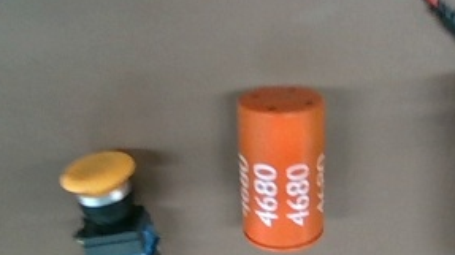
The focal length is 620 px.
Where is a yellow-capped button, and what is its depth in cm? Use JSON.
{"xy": [94, 175], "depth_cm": 33.0}
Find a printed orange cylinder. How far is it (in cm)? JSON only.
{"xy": [281, 119], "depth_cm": 30.4}
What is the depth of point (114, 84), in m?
0.339
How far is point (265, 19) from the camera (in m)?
0.328
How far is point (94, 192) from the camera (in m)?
0.327
